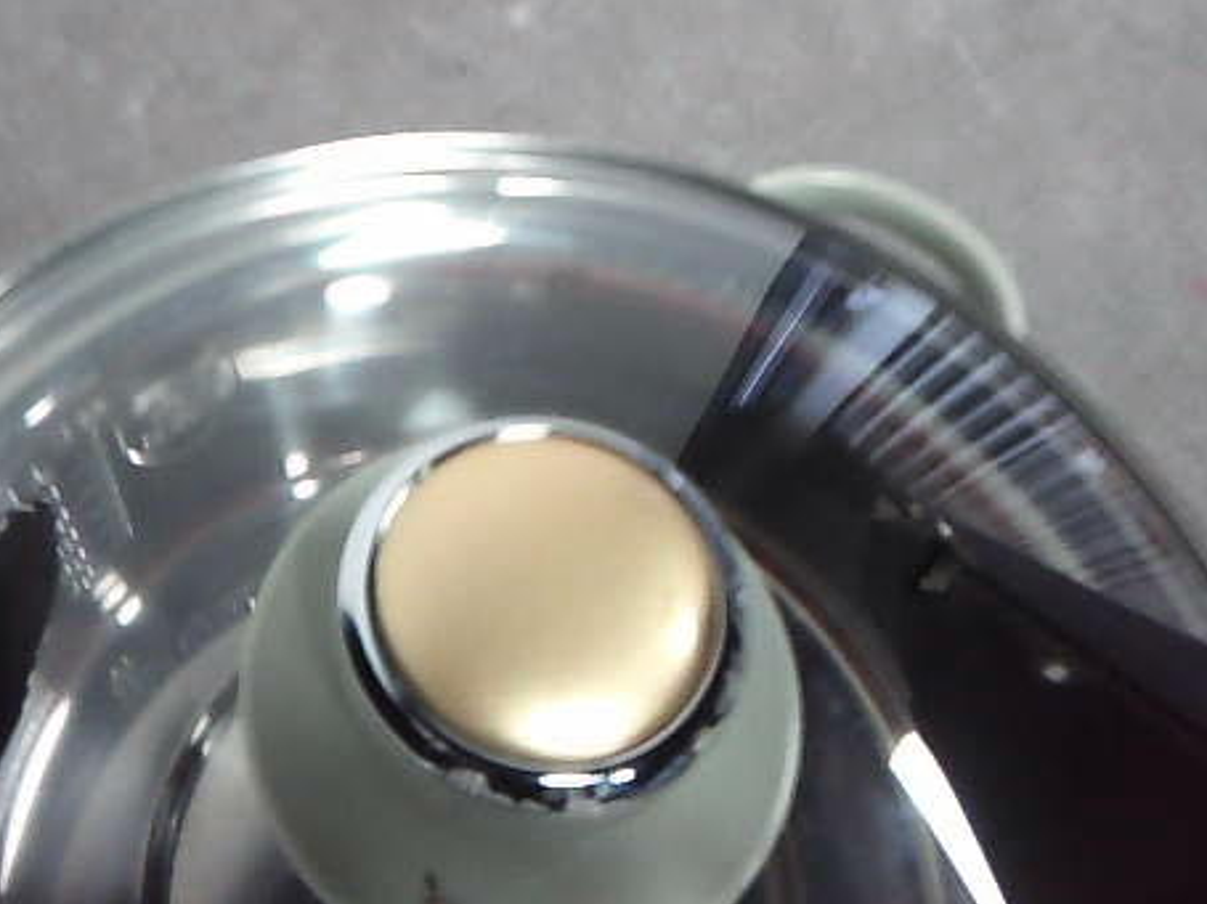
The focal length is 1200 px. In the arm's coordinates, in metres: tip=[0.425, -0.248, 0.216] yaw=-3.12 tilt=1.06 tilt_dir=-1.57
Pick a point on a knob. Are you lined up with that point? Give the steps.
Knob: pixel (526, 672)
Spot straight below the gripper: (463, 567)
Offset right in the picture: about 0.008 m
Offset up in the picture: about -0.012 m
Picture right, in the arm's axes = (cos(yaw), sin(yaw)) = (cos(-3.12), sin(-3.12)) = (-1.000, -0.022)
Picture up, in the arm's axes = (-sin(yaw), cos(yaw)) = (0.022, -1.000)
Move = offset right * picture right + offset up * picture up = 0.008 * (-1.000, -0.022) + (-0.012) * (0.022, -1.000) = (-0.008, 0.012) m
Target = tip + move = (0.425, -0.248) + (-0.008, 0.012) = (0.417, -0.236) m
Length of the move = sqrt((-0.008)^2 + 0.012^2) = 0.014 m
Lined up (within 0.02 m)? 0.014 < 0.02, so yes
